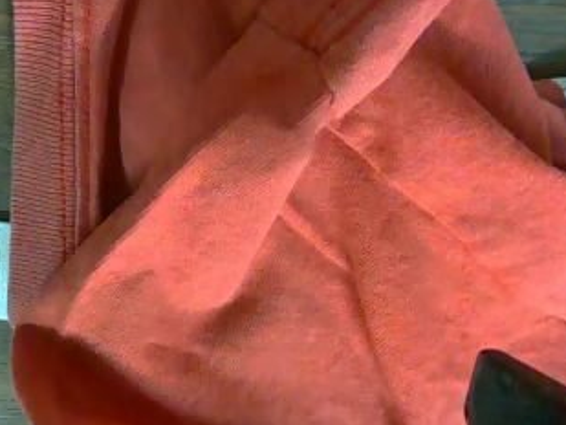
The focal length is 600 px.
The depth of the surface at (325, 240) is 17.5 centimeters.
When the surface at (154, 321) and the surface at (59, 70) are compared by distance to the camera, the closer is the surface at (59, 70).
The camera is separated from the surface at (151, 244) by 14.9 centimeters.
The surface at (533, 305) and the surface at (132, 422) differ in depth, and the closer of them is the surface at (132, 422).
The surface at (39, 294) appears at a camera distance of 15.6 centimeters.
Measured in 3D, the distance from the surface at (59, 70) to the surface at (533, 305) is 15.9 centimeters.
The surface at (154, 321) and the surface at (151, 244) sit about 2.8 centimeters from each other.
